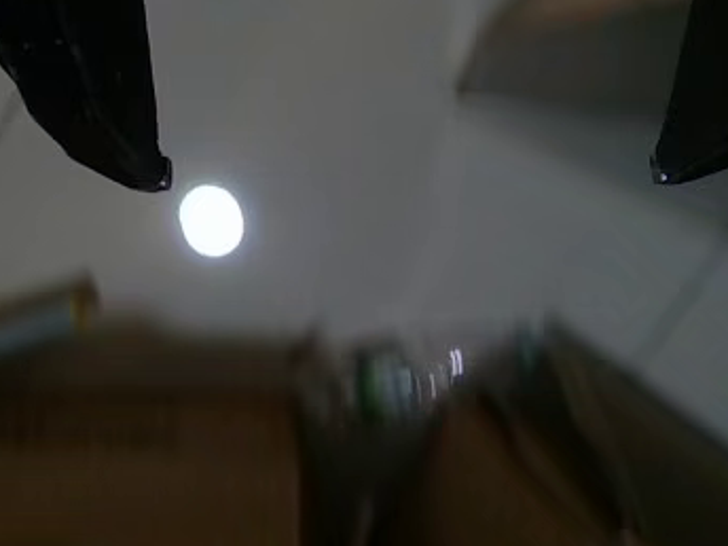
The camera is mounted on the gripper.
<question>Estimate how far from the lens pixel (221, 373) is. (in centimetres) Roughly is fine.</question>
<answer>83 centimetres</answer>
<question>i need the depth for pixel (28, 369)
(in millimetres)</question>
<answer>786 millimetres</answer>
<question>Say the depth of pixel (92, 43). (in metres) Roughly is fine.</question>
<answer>0.08 metres</answer>
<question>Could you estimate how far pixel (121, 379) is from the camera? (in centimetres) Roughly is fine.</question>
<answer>81 centimetres</answer>
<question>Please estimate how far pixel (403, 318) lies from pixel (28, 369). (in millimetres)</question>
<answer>355 millimetres</answer>
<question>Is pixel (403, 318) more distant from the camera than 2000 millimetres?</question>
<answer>nope</answer>
